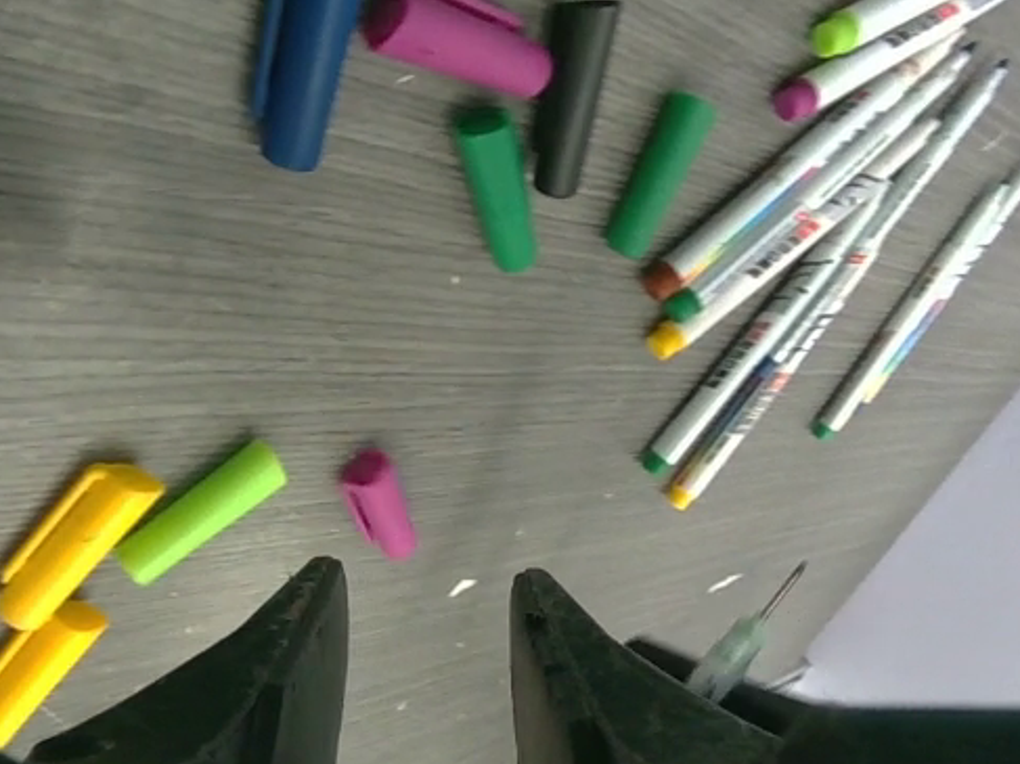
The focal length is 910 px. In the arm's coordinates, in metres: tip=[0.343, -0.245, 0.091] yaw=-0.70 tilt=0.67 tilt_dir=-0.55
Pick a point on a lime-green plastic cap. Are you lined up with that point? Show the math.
Lime-green plastic cap: at (246, 480)
Going straight down, the gripper lands at: (216, 364)
Gap right in the picture ~ -0.002 m
Gap up in the picture ~ -0.028 m
Picture right, in the arm's axes = (cos(yaw), sin(yaw)) = (cos(-0.70), sin(-0.70)) = (0.765, -0.644)
Picture up, in the arm's axes = (-sin(yaw), cos(yaw)) = (0.644, 0.765)
Move = gap right * picture right + gap up * picture up = -0.002 * (0.765, -0.644) + (-0.028) * (0.644, 0.765) = (-0.020, -0.020) m
Goal = tip + move = (0.343, -0.245) + (-0.020, -0.020) = (0.323, -0.265) m
Distance to move = sqrt((-0.020)**2 + (-0.020)**2) = 0.028 m
Lined up (within 0.02 m)? 0.028 >= 0.02, so no
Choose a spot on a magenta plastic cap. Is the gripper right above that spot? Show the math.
Magenta plastic cap: at (369, 476)
Going straight down, the gripper lands at: (216, 364)
Gap right in the picture ~ 0.032 m
Gap up in the picture ~ -0.047 m
Picture right, in the arm's axes = (cos(yaw), sin(yaw)) = (cos(-0.70), sin(-0.70)) = (0.765, -0.644)
Picture up, in the arm's axes = (-sin(yaw), cos(yaw)) = (0.644, 0.765)
Move = gap right * picture right + gap up * picture up = 0.032 * (0.765, -0.644) + (-0.047) * (0.644, 0.765) = (-0.006, -0.057) m
Goal = tip + move = (0.343, -0.245) + (-0.006, -0.057) = (0.337, -0.302) m
Distance to move = sqrt((-0.006)**2 + (-0.057)**2) = 0.057 m
Lined up (within 0.02 m)? 0.057 >= 0.02, so no
